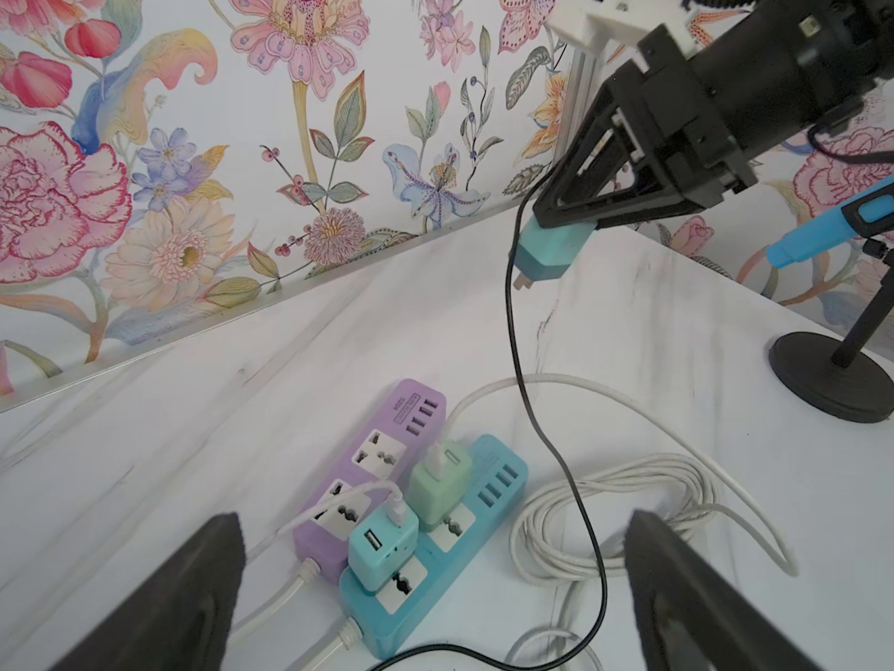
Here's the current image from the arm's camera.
In the gripper frame, how far must I translate up or down so I'm aligned with the teal power strip near x=390, y=610? [centimetres] No need to be exact. Answer in JSON. Count down as positive.
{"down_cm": 20}
Could you estimate how far the purple power strip near x=403, y=426 is from the fingertips of the gripper? [centimetres] No need to be exact. Answer in JSON.
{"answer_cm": 30}
Along the tool's pointing axis, how far past the tip is the teal power strip near x=390, y=610? [centimetres] No need to be exact. Answer in JSON.
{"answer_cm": 10}
How big is the sideways gap from the hand to the teal power strip near x=390, y=610, and which way? [centimetres] No need to be exact. Answer in JSON. Count right as positive.
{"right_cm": -3}
